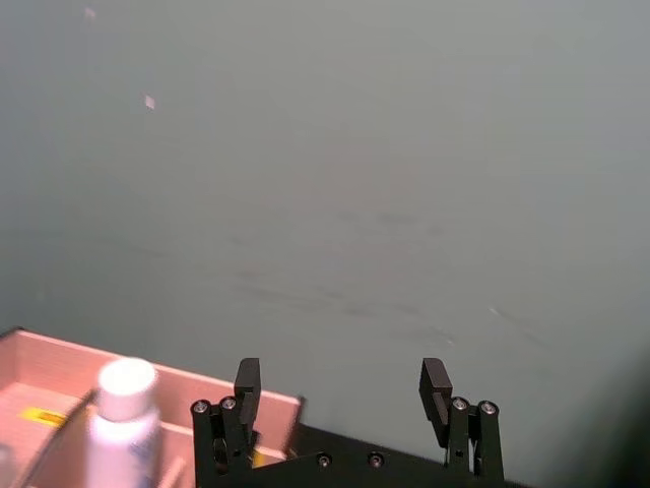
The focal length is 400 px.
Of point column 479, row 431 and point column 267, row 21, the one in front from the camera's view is point column 479, row 431.
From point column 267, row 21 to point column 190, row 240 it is 10.5 in.
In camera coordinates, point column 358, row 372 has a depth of 20.0 in.
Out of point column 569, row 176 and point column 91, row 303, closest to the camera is point column 569, row 176.
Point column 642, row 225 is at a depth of 16.6 in.
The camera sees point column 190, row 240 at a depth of 19.7 in.
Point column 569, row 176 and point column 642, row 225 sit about 3.7 in from each other.
